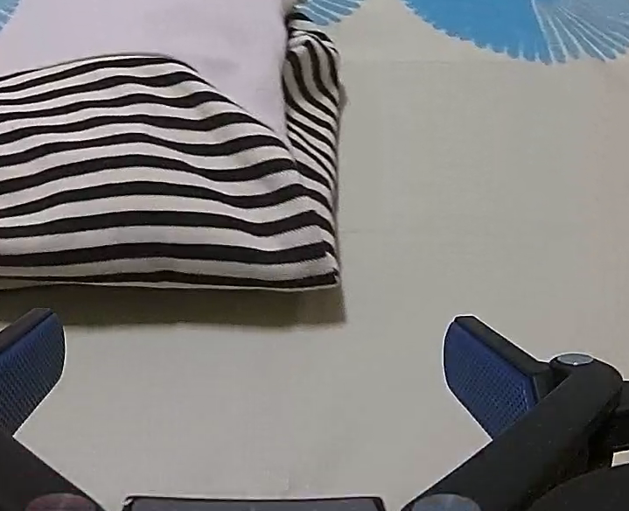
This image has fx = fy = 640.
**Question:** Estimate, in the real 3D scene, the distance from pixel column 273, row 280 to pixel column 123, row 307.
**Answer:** Estimated: 0.087 m.

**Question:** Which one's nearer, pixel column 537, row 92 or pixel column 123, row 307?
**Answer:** It's pixel column 123, row 307.

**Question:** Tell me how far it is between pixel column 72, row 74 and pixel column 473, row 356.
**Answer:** About 0.319 m apart.

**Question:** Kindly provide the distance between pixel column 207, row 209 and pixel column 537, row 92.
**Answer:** I get 0.301 m.

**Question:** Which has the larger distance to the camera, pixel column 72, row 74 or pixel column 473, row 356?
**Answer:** That would be pixel column 72, row 74.

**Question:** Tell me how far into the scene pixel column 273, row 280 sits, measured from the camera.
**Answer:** Estimated at 0.318 m.

